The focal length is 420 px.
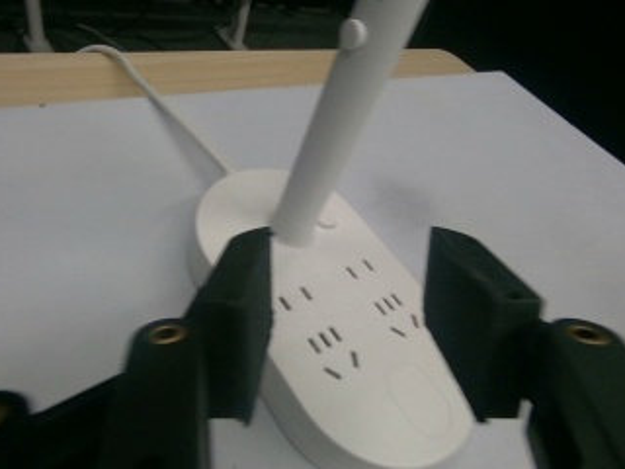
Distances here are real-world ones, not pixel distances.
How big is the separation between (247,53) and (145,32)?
5.446 feet

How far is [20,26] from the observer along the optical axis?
1.55 metres

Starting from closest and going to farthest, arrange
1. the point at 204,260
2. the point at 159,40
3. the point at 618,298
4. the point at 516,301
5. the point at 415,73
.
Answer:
1. the point at 516,301
2. the point at 204,260
3. the point at 618,298
4. the point at 415,73
5. the point at 159,40

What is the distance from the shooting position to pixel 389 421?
0.18 m

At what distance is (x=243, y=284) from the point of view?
77 millimetres

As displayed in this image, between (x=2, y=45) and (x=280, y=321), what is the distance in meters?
1.82

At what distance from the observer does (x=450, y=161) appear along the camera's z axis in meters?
0.40

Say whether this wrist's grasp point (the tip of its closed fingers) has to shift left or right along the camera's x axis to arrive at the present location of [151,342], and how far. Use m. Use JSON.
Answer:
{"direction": "left", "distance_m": 0.035}

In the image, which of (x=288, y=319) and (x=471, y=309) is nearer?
(x=471, y=309)

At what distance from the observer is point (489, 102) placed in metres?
0.53

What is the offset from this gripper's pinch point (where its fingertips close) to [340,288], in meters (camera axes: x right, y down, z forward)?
(0.004, 0.021, 0.101)

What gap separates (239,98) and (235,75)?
79 millimetres

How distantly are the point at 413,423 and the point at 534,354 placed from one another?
0.12 meters

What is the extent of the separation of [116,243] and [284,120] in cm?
18.2

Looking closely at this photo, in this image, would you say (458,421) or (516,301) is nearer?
(516,301)

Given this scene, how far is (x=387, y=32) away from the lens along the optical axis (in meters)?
0.14

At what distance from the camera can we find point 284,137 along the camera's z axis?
336mm

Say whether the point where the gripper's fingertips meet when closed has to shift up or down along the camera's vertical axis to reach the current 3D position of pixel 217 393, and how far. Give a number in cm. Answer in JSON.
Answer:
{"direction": "down", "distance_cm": 2.2}

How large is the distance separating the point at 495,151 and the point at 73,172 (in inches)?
15.38

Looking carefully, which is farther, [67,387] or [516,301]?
[67,387]

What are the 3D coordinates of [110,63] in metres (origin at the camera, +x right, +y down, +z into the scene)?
(-0.174, -0.147, 0.361)

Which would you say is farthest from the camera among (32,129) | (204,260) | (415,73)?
(415,73)

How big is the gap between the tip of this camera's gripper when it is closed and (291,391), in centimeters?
8.5

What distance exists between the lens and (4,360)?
17.0cm

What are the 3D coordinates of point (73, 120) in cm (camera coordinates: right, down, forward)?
(-15.5, -7.4, 27.1)

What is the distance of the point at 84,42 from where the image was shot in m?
1.62

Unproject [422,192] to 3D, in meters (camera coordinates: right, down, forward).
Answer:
(0.091, -0.035, 0.349)
